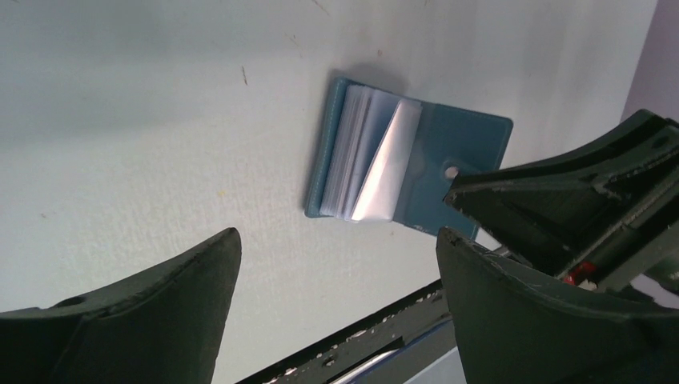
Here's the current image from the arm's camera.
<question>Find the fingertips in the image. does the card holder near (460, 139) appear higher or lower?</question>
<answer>Higher</answer>
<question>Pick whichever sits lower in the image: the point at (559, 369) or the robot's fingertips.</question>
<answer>The point at (559, 369)</answer>
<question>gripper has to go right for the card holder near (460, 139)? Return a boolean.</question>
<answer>True</answer>
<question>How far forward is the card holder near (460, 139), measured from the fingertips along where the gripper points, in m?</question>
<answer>0.108</answer>
